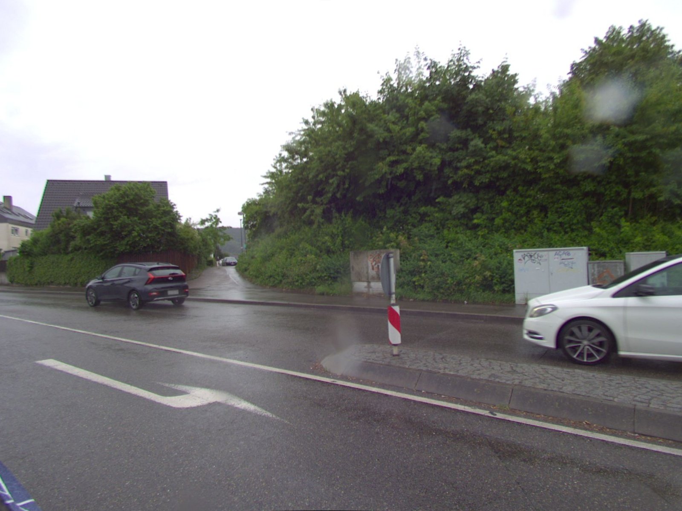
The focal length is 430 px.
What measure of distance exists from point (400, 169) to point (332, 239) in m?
4.13

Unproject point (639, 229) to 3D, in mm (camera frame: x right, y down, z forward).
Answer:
(9297, -777, 13561)

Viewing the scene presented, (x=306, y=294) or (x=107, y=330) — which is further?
(x=306, y=294)

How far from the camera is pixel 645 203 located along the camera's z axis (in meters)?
14.5

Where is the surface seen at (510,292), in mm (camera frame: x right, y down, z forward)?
(5024, 1060, 12746)

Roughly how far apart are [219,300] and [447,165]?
9.69 meters

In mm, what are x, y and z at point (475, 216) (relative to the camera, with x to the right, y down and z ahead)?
(4803, -1339, 15300)

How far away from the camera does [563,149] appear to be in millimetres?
14447

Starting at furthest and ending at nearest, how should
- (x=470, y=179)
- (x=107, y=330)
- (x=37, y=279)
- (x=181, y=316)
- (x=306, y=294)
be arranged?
(x=37, y=279) > (x=306, y=294) > (x=470, y=179) > (x=181, y=316) > (x=107, y=330)

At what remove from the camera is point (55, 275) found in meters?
24.5

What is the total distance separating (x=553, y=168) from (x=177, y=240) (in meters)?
18.6

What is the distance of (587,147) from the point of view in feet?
44.9

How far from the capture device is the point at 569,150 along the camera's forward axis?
13.9 meters

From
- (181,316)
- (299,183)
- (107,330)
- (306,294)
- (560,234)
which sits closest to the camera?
(107,330)

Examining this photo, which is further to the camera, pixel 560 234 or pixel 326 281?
pixel 326 281

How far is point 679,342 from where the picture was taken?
5439 mm

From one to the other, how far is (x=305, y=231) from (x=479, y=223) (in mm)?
7359

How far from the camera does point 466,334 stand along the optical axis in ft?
43.1

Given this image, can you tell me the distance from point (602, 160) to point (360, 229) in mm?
8527

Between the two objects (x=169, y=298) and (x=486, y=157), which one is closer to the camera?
(x=169, y=298)

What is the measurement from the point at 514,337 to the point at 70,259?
23.1m

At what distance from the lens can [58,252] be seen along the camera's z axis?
24374 mm

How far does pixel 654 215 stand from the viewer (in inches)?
585
